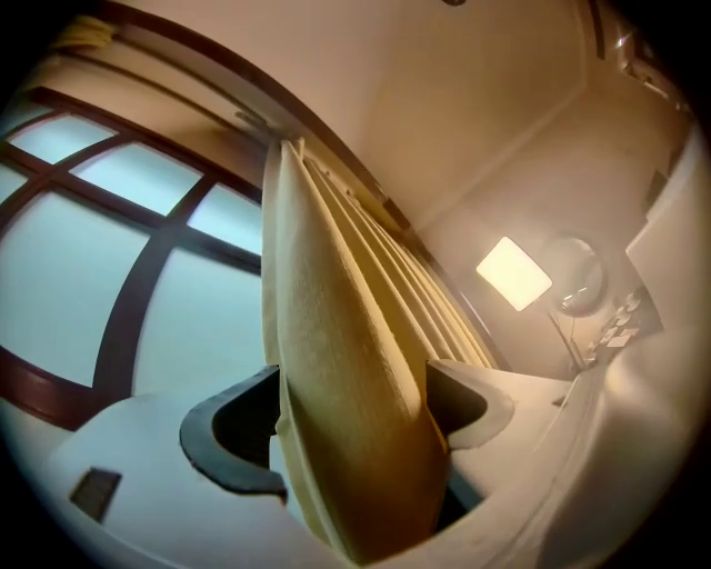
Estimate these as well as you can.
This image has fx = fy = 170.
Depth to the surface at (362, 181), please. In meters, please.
About 0.779 meters.
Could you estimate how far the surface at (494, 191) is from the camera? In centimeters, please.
Maybe 113.0 centimeters.
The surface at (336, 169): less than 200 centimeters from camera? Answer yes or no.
Yes
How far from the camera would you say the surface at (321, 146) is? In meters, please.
0.602 meters or so.
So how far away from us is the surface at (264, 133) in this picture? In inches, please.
Approximately 20.2 inches.
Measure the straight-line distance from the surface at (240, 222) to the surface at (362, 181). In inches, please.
The distance is about 26.5 inches.
